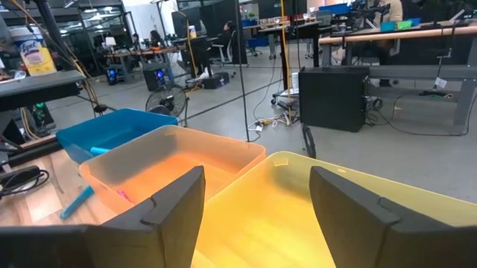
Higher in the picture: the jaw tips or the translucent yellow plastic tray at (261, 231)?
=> the jaw tips
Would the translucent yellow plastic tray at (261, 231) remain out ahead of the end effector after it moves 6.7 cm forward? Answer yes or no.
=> yes
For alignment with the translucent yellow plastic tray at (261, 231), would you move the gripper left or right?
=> right
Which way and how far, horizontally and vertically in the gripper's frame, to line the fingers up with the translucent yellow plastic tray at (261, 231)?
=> right by 2.0 cm and down by 16.0 cm
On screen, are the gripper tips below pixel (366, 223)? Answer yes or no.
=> no
